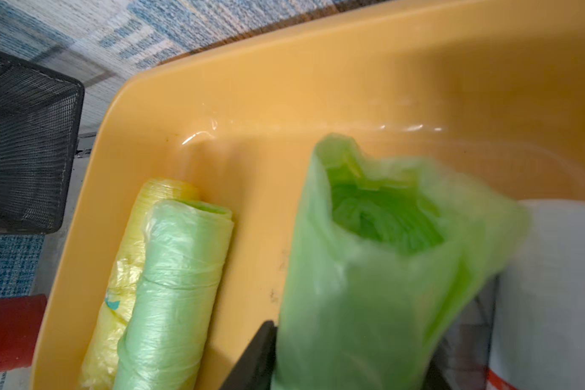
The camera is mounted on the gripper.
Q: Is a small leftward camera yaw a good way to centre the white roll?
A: no
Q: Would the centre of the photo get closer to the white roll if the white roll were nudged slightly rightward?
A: no
